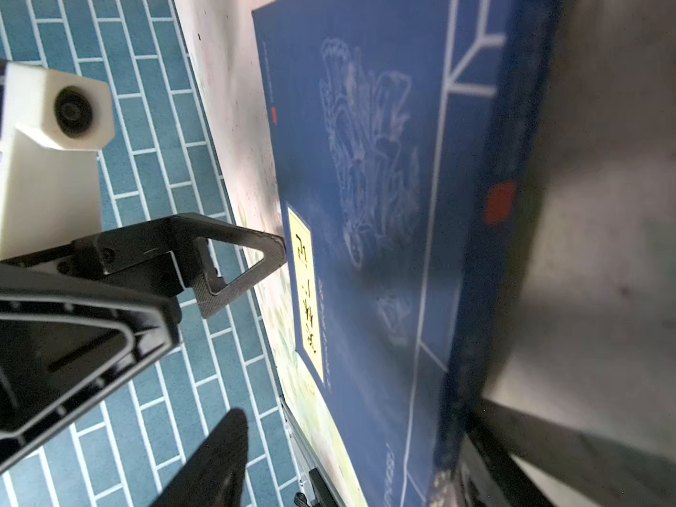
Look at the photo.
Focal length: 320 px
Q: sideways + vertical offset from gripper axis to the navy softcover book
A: right 0.5 inches; up 3.5 inches
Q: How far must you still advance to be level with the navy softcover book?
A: 0.3 inches
